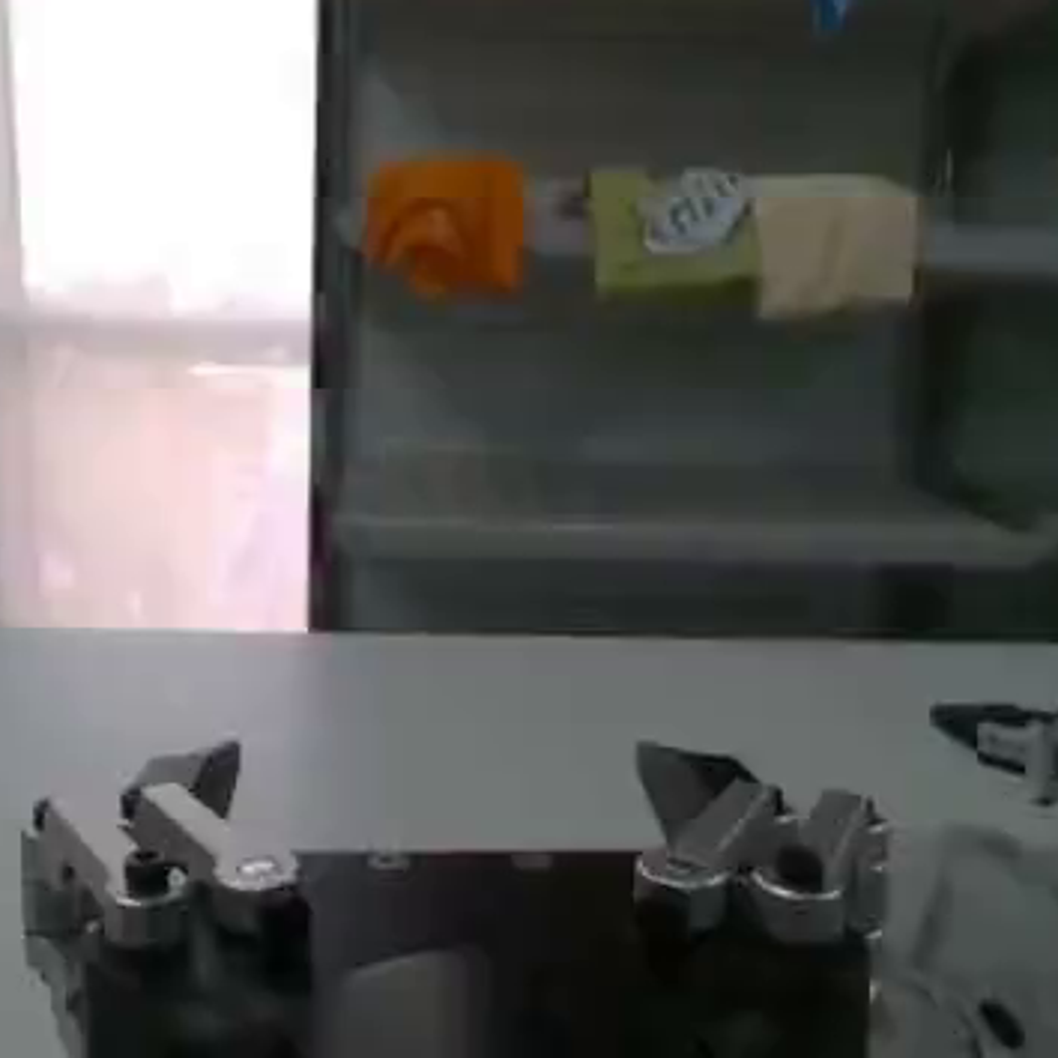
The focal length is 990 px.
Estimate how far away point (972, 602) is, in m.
1.436
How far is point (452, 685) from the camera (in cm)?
59.8
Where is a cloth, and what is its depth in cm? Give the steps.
Pixel: (841, 222)
Opposite edges: (760, 248), (919, 248)
Size in the image = 919 - 760 = 159 px
Physical size: about 19.2 cm
Distance from the camera = focal length * physical size / size in the image = 990 * 19.2 / 159 = 119.5 cm
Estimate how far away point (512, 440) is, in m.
1.576
